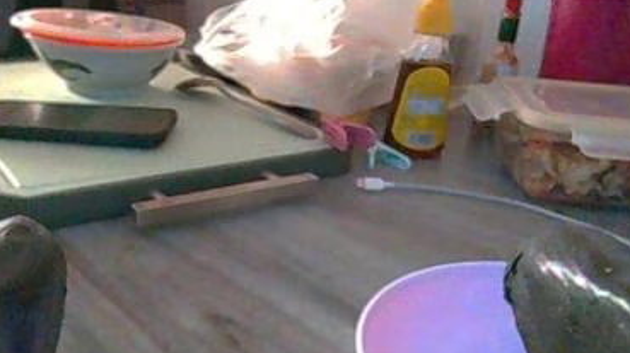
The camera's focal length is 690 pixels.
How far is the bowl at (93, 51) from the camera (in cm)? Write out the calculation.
Real span ≈ 12.4 cm
Endpoints: (32, 46), (170, 59)
Span in pixels = √((170 - 32)² + (59 - 46)²) = 139 px
Depth = focal length × real span / span in pixels = 690 × 12.4 / 139 = 61.6 cm
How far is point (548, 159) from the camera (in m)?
0.491
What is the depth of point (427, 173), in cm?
54.9
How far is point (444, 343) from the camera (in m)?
0.254
